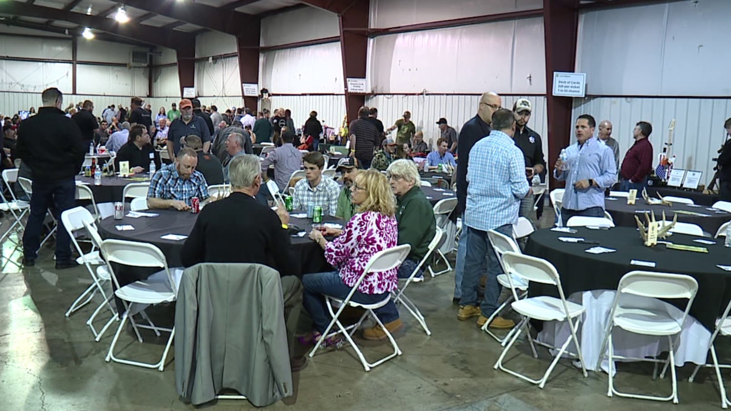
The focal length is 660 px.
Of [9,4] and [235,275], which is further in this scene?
[9,4]

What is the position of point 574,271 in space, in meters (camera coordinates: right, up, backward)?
(1.23, -0.39, -3.88)

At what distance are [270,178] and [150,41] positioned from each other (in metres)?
16.6

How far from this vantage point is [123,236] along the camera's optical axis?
159 inches

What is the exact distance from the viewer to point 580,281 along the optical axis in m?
3.86

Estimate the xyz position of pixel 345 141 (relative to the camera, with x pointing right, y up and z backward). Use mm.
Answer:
(-470, 1498, -15508)

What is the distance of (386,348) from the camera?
4316 millimetres

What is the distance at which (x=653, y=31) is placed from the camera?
956 centimetres

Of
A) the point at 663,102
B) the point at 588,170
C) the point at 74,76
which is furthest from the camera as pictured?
the point at 74,76

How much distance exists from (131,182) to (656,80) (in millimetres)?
7402

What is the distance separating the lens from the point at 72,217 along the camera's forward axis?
450 cm

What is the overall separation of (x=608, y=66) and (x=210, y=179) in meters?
6.69

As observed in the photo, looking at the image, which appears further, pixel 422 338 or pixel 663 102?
pixel 663 102

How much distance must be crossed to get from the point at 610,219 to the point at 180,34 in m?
20.5

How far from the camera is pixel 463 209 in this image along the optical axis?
515 cm

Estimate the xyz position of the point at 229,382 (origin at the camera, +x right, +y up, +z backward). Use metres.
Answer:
(-0.69, -0.90, -3.36)

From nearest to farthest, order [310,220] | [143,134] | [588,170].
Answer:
[310,220] < [588,170] < [143,134]

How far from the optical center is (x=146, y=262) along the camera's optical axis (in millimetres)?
3643

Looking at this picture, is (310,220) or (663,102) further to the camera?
(663,102)

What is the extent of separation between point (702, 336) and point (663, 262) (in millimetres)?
464

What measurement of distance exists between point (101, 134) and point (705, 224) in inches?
580

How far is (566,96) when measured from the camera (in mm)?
10719

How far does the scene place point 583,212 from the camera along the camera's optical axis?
227 inches
